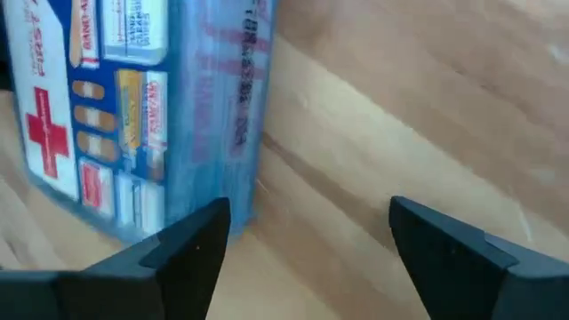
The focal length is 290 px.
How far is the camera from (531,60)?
85mm

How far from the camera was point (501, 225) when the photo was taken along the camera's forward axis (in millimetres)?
98

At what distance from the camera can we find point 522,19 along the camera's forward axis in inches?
3.31

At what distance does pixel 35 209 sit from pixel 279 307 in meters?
0.257

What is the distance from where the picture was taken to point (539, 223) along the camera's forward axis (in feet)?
0.304

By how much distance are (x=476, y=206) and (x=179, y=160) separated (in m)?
0.107

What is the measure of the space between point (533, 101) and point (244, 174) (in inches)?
4.14

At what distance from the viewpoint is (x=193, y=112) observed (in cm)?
10.0

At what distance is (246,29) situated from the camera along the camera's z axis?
10.6cm

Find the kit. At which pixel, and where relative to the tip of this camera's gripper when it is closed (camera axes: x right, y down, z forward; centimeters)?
(142,116), offset (-6.1, -3.5, -0.7)

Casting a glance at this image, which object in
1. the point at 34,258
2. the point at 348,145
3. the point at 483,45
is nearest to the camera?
the point at 483,45

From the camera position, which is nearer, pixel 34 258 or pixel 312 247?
pixel 312 247

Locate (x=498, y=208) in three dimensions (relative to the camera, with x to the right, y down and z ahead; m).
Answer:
(0.073, 0.016, 0.097)

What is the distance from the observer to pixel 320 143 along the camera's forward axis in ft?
0.399

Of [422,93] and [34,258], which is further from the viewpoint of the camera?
[34,258]

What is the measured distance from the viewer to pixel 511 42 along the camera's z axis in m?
0.086

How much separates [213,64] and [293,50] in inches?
1.43

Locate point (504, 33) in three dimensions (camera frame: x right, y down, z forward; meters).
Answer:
(0.067, -0.039, 0.087)
